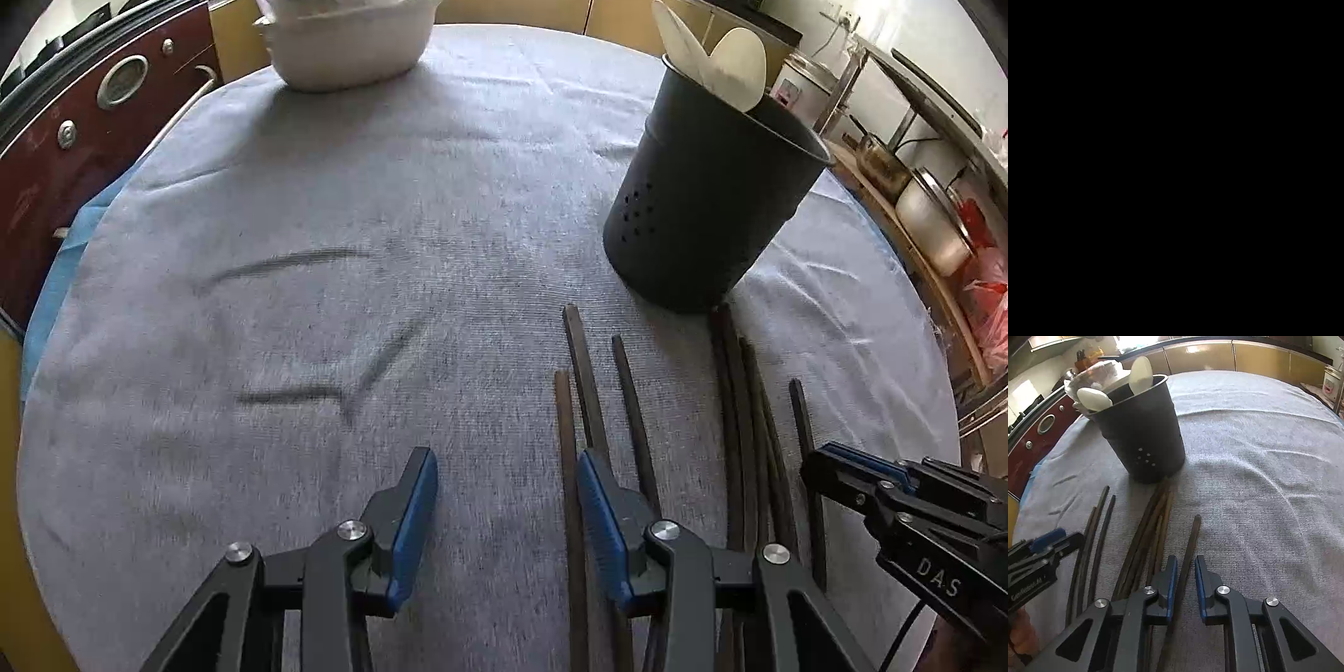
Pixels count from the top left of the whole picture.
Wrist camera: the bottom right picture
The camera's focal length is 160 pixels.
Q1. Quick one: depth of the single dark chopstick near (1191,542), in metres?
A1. 0.13 metres from the camera.

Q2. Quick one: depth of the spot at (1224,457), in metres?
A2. 0.17 metres from the camera.

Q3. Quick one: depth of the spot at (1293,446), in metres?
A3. 0.16 metres from the camera.

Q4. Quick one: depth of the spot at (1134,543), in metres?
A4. 0.14 metres from the camera.

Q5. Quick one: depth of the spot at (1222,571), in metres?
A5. 0.11 metres from the camera.

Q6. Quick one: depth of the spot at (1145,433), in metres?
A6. 0.13 metres from the camera.

